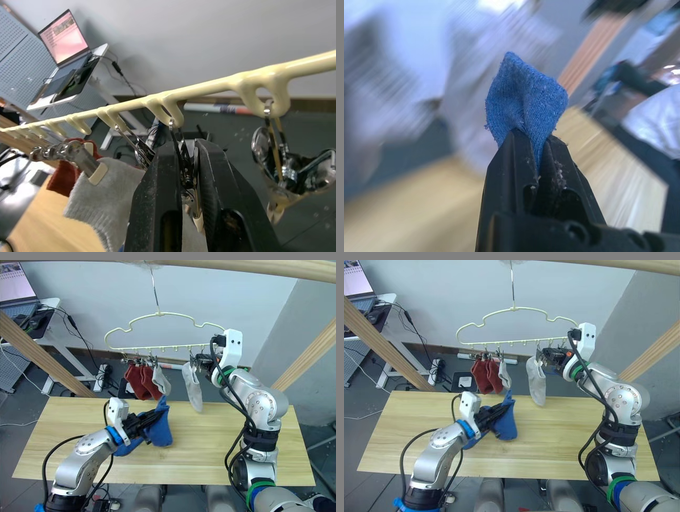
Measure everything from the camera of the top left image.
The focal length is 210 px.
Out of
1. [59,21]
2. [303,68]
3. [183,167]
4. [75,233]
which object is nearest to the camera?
[303,68]

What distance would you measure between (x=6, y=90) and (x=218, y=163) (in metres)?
1.781

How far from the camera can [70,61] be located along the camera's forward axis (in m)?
1.231

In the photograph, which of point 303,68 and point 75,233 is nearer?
point 303,68

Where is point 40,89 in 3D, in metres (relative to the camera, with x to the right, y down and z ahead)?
(-0.829, -0.226, 1.309)

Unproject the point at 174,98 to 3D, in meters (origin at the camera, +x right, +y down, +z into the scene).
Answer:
(0.002, -0.011, 0.087)

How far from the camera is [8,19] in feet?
4.445

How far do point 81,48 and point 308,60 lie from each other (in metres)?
1.275

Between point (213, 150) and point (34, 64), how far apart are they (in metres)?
1.797

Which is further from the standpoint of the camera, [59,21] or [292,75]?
[59,21]

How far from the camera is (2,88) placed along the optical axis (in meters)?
1.395

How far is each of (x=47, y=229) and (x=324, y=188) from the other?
58.3 centimetres

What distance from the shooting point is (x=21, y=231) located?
1.745 ft

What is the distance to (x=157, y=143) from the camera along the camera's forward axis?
127.8 centimetres

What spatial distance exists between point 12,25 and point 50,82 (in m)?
0.546

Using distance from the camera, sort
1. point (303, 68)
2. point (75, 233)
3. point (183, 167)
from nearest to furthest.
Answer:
point (303, 68), point (183, 167), point (75, 233)

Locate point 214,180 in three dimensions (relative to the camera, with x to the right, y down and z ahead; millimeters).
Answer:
(15, 18, 67)

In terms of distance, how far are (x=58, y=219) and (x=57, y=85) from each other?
86.1cm

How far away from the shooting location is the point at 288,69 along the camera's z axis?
0.066 meters

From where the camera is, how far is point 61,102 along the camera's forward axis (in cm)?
100.2

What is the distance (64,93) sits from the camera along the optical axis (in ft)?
3.354

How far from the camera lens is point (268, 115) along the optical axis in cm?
8.2
